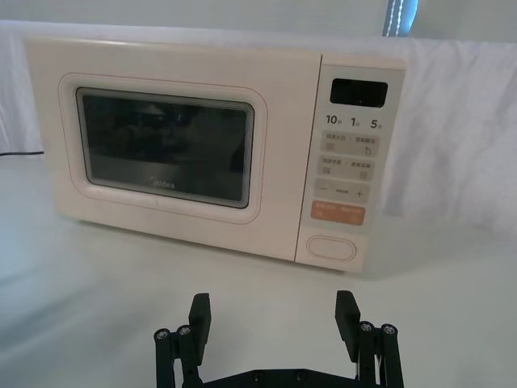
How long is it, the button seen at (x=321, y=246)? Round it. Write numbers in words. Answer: Five centimetres.
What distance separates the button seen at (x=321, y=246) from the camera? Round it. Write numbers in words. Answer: Thirty-eight centimetres.
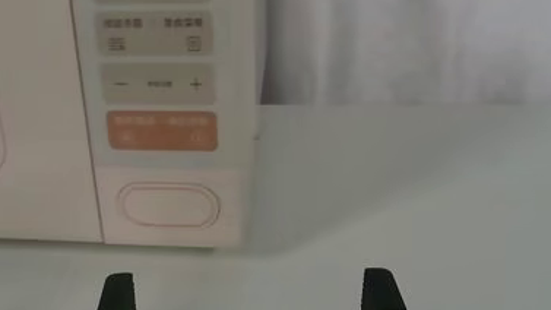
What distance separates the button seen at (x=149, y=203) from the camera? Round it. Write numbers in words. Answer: Thirty-two centimetres.
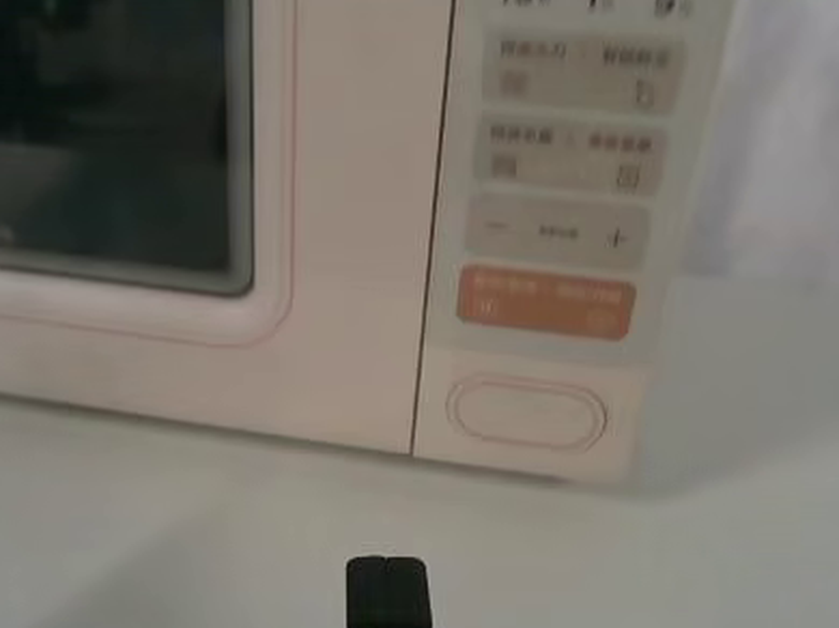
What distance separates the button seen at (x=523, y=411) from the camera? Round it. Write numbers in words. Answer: Thirty-one centimetres.
